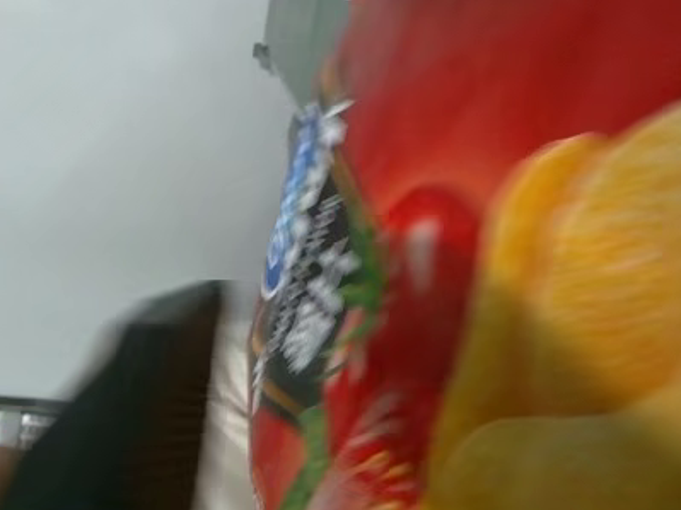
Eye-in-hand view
what is distance of pixel [594, 481] to the camera
Answer in inches. A rough figure will do.
=> 3 inches
From where this photo was taken, how far away is pixel [625, 191] (inches)? A rough figure will do.
=> 3 inches
What's the depth to pixel [120, 21] (inches)? A rough figure will do.
=> 33 inches
Please give distance of pixel [669, 210] from pixel [470, 243]. Answer in inches. A rough figure will do.
=> 1 inch
Distance from pixel [680, 469] to pixel [466, 372] (inches)? A rough figure will do.
=> 1 inch
Tell me which of pixel [669, 210] and pixel [470, 243] is more distant from the lens.
=> Pixel [470, 243]
Checking: how far is pixel [466, 372] from my camera right now (inches)? A rough figure will do.
=> 3 inches
Is pixel [680, 469] less than 1 inch from the camera? Write 1 for yes and 0 for no.
=> 0
